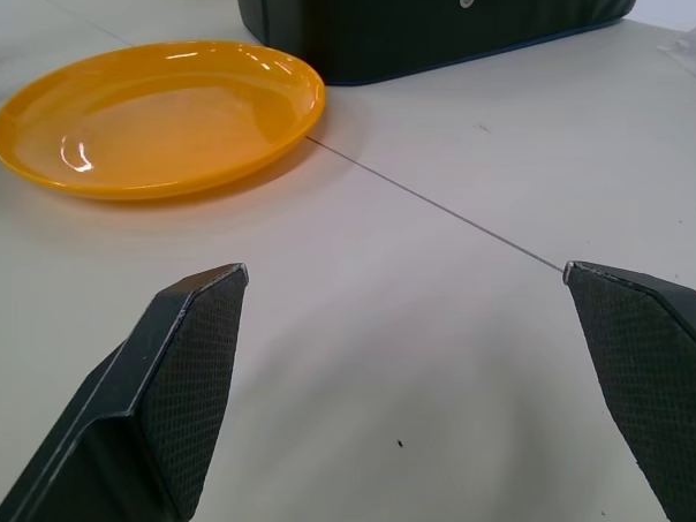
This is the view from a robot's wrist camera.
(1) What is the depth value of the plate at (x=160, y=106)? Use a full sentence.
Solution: Measured from the camera, the plate at (x=160, y=106) is 31.6 cm away.
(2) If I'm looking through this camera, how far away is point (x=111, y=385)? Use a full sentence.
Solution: Point (x=111, y=385) lies at roughly 6.0 cm from the camera.
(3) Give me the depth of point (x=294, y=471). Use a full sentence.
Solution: Measured from the camera, point (x=294, y=471) is 13.7 cm away.
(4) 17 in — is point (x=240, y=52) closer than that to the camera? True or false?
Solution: true
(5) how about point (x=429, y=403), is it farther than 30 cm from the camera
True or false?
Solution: false
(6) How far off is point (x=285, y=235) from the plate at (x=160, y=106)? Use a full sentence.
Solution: The distance separating the plate at (x=160, y=106) and point (x=285, y=235) is roughly 16.6 cm.
